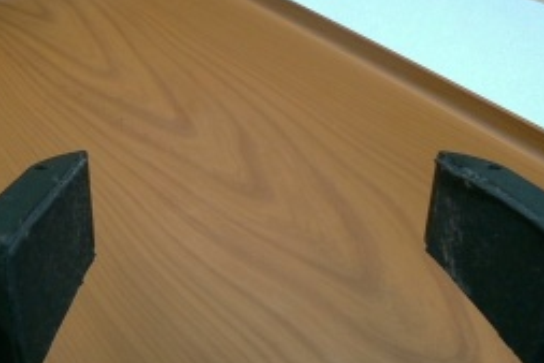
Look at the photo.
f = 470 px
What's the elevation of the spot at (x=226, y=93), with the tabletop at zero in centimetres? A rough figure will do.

0 cm

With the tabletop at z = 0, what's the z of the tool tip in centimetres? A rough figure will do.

7 cm

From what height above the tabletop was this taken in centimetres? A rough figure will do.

15 cm

